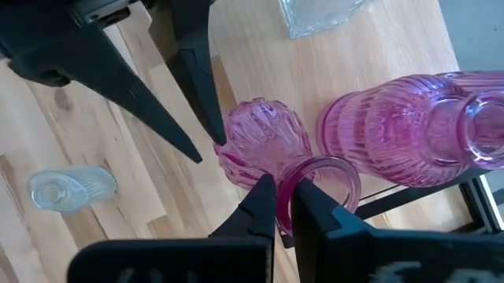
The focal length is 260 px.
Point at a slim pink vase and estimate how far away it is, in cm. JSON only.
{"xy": [413, 129], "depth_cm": 11.7}
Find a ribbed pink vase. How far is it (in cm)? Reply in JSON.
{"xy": [266, 148], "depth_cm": 12.8}
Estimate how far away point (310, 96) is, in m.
0.217
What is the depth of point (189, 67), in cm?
11.5
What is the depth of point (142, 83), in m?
0.105
